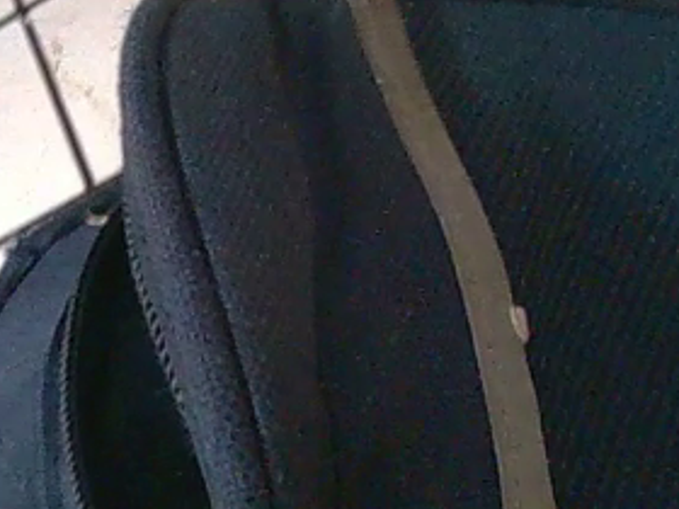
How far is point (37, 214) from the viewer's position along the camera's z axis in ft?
1.115

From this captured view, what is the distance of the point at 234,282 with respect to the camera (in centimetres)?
9.3

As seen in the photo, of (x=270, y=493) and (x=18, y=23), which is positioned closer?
(x=270, y=493)

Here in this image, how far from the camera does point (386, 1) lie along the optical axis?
0.503 feet

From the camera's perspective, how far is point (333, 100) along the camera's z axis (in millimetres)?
136

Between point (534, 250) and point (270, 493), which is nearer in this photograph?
point (270, 493)

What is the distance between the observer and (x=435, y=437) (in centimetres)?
12.2

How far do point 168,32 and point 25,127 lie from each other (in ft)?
0.874

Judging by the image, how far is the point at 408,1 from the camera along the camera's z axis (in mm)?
157

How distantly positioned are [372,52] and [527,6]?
44mm

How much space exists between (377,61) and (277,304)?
61 millimetres

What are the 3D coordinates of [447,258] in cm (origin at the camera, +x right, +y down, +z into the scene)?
(1.5, 0.1, 13.7)

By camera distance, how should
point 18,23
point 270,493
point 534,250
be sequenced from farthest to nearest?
point 18,23, point 534,250, point 270,493

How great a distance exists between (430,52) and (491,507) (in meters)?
0.072

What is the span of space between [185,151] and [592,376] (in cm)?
8.3

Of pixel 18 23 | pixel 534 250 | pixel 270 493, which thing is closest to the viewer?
pixel 270 493

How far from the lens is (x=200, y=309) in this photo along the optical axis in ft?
0.289

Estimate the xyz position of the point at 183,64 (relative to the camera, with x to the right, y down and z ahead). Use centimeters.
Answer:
(-1.8, -2.2, 10.8)

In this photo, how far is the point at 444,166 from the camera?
146 millimetres

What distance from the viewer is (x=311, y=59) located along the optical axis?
13.6cm

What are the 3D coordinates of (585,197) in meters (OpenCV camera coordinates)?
(0.042, -0.010, 0.168)
